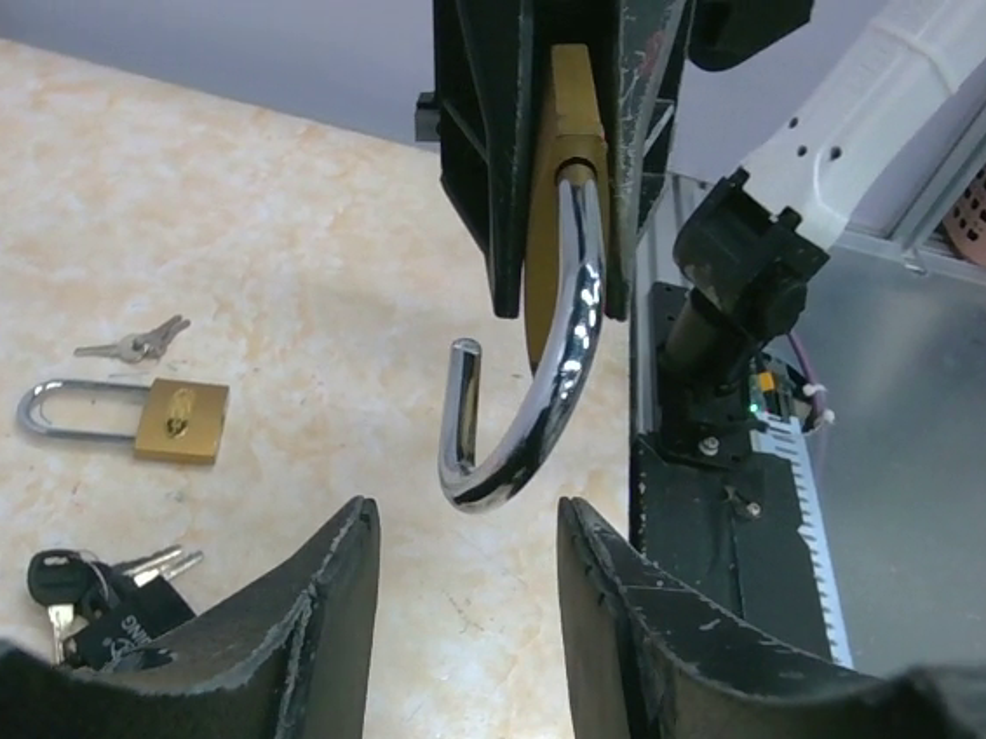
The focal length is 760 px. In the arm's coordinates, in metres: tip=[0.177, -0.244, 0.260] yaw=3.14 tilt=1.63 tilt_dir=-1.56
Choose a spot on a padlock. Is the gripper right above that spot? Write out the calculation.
Padlock: pixel (180, 427)
Where the gripper would land: (466, 515)
Error right in the image ~ -0.138 m
Error up in the image ~ 0.210 m
Image right, in the arm's axes = (cos(yaw), sin(yaw)) = (cos(3.14), sin(3.14)) = (-1.000, 0.002)
Image up, in the arm's axes = (-sin(yaw), cos(yaw)) = (-0.002, -1.000)
Move = error right * image right + error up * image up = -0.138 * (-1.000, 0.002) + 0.210 * (-0.002, -1.000) = (0.138, -0.210) m
New position = tip + move = (0.177, -0.244) + (0.138, -0.210) = (0.315, -0.454) m
Distance to move = sqrt(0.138**2 + (-0.210)**2) = 0.251 m
Lined up (within 0.02 m)? 0.251 >= 0.02, so no
